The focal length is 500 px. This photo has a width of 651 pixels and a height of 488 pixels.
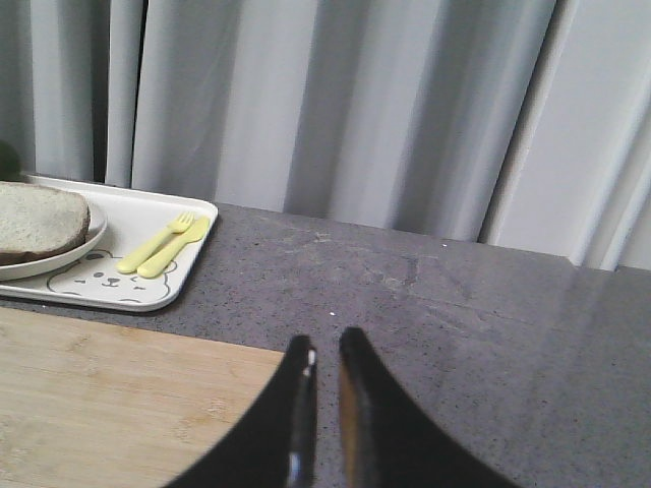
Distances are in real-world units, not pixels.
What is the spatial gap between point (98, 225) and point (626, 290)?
682mm

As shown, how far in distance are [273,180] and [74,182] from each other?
0.267 m

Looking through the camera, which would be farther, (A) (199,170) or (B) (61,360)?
(A) (199,170)

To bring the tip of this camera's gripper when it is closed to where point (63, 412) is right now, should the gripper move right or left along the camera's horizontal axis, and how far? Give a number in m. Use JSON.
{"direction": "left", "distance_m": 0.174}

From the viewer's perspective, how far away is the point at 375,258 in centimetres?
64.5

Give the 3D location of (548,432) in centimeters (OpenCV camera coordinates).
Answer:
(18.3, 16.2, 40.9)

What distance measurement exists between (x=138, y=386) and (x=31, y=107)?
1.752ft

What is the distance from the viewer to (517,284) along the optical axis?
64.0cm

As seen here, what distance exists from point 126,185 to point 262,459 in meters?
0.736

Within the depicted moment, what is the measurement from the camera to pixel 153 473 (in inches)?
11.93

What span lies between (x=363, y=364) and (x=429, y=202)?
0.680 m

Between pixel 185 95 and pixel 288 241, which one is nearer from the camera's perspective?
pixel 288 241

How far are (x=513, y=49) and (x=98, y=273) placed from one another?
0.563 m

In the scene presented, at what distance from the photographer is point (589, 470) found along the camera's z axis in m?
0.379

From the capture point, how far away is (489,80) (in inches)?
26.41

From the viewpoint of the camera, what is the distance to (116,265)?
1.721 ft

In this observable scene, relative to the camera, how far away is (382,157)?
722 mm

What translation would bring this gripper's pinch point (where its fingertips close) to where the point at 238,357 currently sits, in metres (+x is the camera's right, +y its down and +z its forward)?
(-0.071, 0.069, 0.289)

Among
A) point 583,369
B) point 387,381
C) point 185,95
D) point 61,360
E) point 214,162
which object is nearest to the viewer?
point 387,381

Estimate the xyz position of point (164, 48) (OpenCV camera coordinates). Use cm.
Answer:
(-20.6, -24.0, 65.9)

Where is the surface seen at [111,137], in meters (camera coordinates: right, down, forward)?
(-0.297, -0.133, 0.710)

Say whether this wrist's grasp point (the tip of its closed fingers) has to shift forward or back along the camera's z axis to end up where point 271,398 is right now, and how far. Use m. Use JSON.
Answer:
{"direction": "back", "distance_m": 0.032}

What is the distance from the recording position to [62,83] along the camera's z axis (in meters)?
0.674

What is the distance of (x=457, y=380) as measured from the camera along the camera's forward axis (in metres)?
0.449

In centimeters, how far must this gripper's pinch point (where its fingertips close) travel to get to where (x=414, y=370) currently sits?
35.9

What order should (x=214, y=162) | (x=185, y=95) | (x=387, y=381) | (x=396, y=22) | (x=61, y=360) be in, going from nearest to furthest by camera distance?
(x=387, y=381) → (x=61, y=360) → (x=396, y=22) → (x=185, y=95) → (x=214, y=162)

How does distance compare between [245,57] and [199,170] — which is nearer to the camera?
[245,57]
